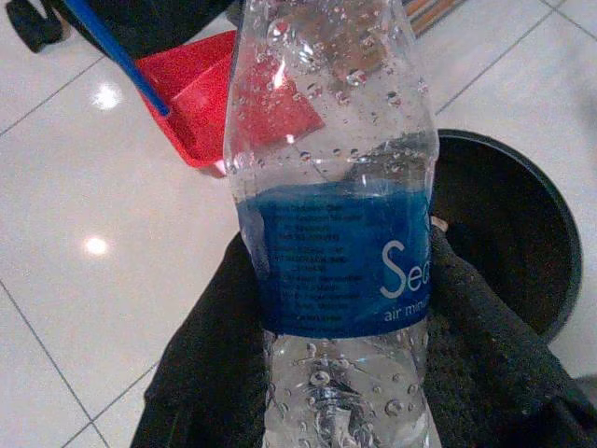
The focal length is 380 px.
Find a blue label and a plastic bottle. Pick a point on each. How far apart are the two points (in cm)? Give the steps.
Blue label: pixel (340, 252), depth ≈ 6.7 cm
Plastic bottle: pixel (310, 148), depth ≈ 7.3 cm
Difference across the image ≈ 2.0 cm
Depth difference = 7.3 - 6.7 = 0.6 cm
Straight-line distance = √(difference across the image² + depth difference²) = √(2.0² + 0.6²) = 2.1 cm
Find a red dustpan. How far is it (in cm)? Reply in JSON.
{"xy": [189, 75], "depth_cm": 70.4}
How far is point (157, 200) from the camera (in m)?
0.672
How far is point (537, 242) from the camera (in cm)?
39.5
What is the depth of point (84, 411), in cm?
61.2
